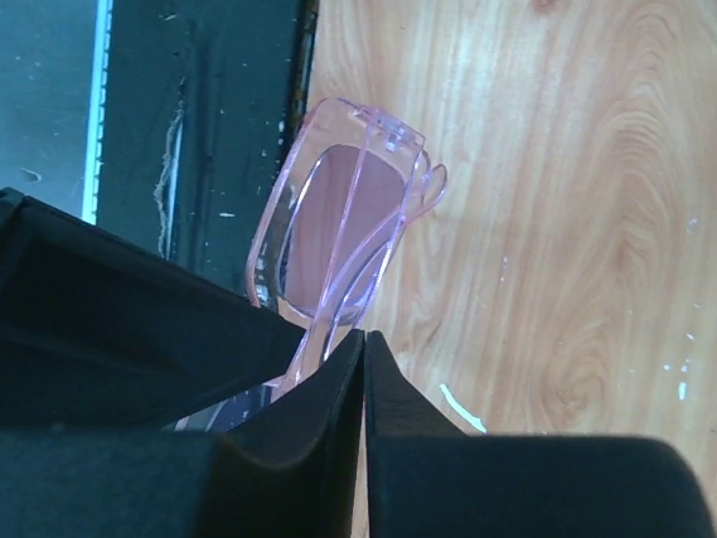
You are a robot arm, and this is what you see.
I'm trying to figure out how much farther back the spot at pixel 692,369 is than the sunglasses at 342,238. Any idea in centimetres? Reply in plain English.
Around 9.2 cm deeper.
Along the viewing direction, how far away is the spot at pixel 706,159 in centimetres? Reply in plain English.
I'd estimate 23.7 cm.
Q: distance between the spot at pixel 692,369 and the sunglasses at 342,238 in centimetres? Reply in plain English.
About 19.6 cm.
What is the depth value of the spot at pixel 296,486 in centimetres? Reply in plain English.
It's about 4.5 cm away.
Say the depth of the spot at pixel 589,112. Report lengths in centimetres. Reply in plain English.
Estimated at 25.1 cm.
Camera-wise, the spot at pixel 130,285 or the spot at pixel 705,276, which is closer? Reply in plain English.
The spot at pixel 130,285 is closest.
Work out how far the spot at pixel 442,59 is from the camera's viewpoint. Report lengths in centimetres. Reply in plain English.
Roughly 27.0 cm.
